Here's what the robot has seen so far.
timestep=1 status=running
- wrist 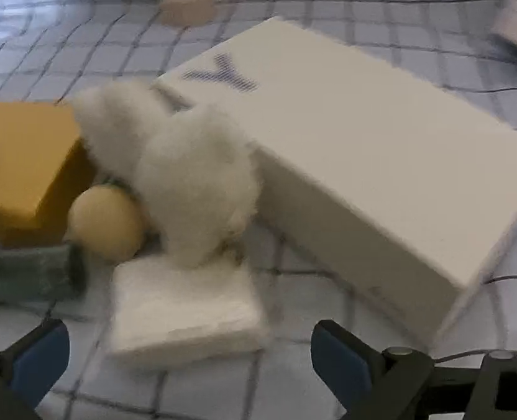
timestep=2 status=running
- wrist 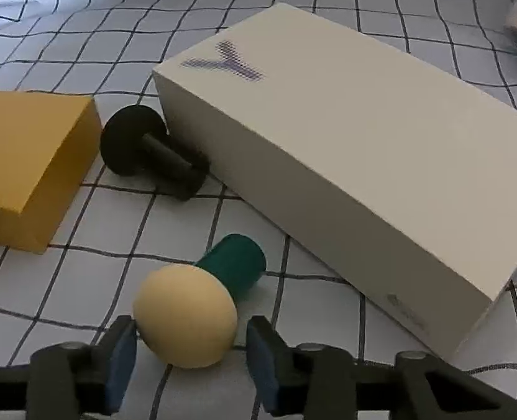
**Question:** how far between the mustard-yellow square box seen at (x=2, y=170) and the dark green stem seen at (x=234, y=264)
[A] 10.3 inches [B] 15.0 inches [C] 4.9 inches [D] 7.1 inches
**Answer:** [C] 4.9 inches

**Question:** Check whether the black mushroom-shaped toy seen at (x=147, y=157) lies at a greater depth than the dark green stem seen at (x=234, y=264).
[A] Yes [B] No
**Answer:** [A] Yes

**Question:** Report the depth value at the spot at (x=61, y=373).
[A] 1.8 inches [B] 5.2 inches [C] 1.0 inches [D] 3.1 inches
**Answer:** [D] 3.1 inches

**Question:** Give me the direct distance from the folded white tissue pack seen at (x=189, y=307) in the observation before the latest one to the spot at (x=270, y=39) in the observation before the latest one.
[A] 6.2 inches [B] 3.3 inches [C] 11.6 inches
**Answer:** [A] 6.2 inches

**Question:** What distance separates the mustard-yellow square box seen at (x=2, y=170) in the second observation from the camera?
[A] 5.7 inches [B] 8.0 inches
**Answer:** [B] 8.0 inches

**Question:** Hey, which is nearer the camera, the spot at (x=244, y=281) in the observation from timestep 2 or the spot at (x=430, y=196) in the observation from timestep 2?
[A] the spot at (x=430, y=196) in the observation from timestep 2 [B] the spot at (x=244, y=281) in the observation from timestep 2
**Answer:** [A] the spot at (x=430, y=196) in the observation from timestep 2

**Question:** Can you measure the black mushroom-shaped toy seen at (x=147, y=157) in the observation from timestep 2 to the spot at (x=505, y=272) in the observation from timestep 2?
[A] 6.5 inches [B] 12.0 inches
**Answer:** [A] 6.5 inches

